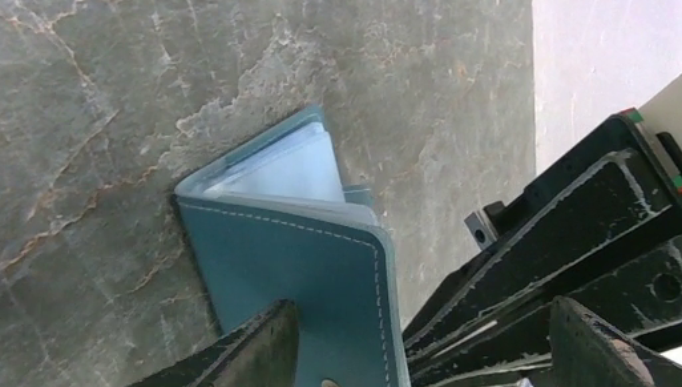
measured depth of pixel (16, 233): 14 cm.
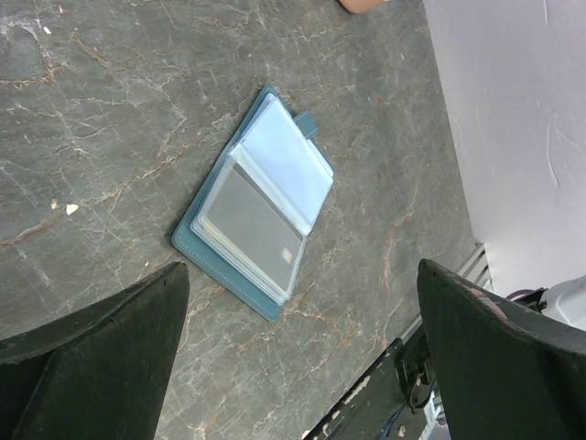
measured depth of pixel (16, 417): 6 cm.
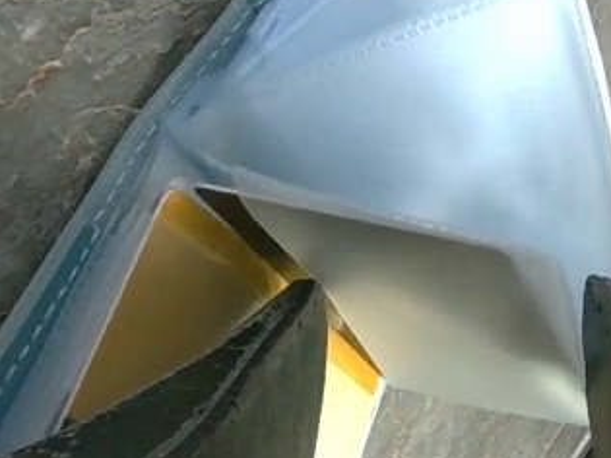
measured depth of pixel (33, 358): 12 cm.
